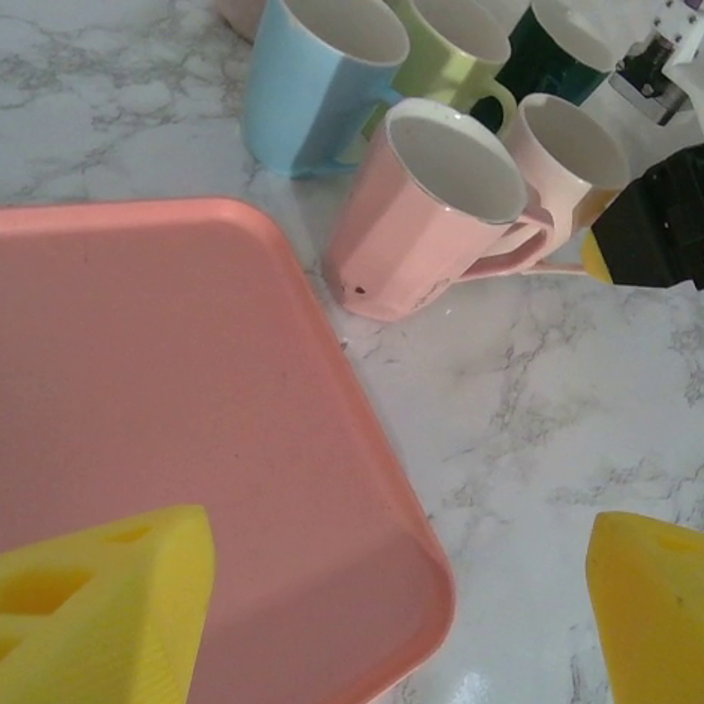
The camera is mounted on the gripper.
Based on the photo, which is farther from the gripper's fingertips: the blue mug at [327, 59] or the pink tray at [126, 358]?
blue mug
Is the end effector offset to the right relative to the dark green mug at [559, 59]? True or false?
false
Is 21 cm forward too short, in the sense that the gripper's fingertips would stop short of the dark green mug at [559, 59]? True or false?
true
